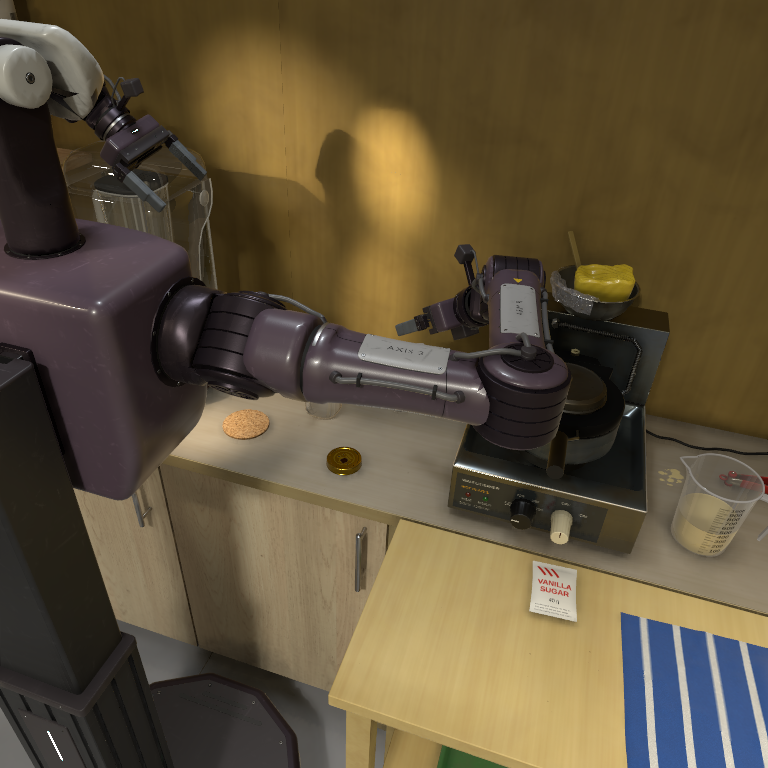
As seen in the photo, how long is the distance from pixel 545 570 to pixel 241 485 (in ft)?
2.061

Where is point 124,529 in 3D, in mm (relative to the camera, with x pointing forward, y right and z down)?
(1559, -632, 354)

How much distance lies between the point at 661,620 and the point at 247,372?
79.8 cm

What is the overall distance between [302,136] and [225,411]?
0.621 meters

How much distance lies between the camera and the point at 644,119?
115.7 cm

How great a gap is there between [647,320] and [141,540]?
4.115 feet

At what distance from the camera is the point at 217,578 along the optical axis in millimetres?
1549

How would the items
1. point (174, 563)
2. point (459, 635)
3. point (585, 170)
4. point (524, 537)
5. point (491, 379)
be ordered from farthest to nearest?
point (174, 563) > point (585, 170) > point (524, 537) > point (459, 635) > point (491, 379)

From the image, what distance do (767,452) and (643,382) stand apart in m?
0.355

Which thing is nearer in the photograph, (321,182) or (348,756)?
(348,756)

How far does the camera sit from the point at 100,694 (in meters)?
0.836

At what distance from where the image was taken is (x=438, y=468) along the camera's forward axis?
1.301 metres

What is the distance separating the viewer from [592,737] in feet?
2.870

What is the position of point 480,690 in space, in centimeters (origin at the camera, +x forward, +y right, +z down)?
(92.3, 13.9, 44.2)

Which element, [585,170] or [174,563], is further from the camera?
[174,563]

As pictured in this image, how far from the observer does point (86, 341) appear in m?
0.613

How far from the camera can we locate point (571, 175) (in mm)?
1248

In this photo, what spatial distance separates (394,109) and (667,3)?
0.507 metres

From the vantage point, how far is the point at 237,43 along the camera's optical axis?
4.295 feet

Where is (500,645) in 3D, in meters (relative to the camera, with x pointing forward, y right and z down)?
(0.983, 0.179, 0.402)

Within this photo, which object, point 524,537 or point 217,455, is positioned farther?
point 217,455

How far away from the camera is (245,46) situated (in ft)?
4.290

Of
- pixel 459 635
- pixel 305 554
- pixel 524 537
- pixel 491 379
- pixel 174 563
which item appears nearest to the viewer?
pixel 491 379
